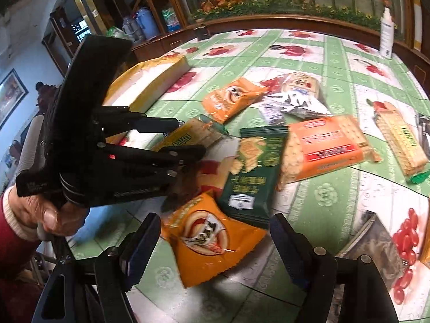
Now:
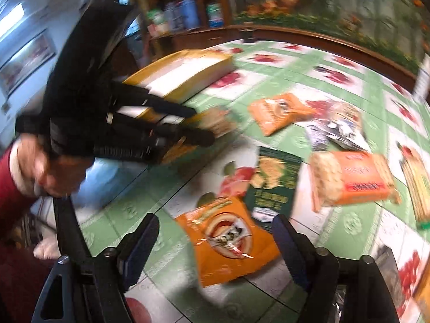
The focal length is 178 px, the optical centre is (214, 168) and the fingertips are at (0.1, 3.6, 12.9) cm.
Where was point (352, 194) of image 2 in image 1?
[317, 163]
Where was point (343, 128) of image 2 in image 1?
[297, 98]
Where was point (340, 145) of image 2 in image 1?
[299, 116]
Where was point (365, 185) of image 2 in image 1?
[331, 151]
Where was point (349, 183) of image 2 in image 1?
[311, 152]
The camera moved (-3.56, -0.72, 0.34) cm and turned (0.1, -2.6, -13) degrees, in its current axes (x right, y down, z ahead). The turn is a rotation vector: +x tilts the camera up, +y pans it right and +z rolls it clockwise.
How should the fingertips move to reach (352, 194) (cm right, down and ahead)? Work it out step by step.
Same point in image 1: (317, 163)
Lens distortion: too large to triangulate
Depth by eye ≈ 12.8 cm
Right of the camera ≈ 12.9 cm
Down from the camera ≈ 2.5 cm
Offset = (right, down, depth) − fingertips = (12.9, 2.5, 12.8) − (0.1, 3.6, 12.9) = (12.8, -1.1, -0.1) cm
Between the fingers? no
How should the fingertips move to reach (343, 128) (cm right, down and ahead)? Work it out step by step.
Same point in image 1: (297, 98)
Lens distortion: too large to triangulate
Depth by eye ≈ 16.0 cm
Right of the camera ≈ 14.8 cm
Down from the camera ≈ -4.5 cm
Offset = (right, down, depth) − fingertips = (14.8, -4.5, 16.0) − (0.1, 3.6, 12.9) = (14.7, -8.1, 3.1) cm
Between the fingers? no
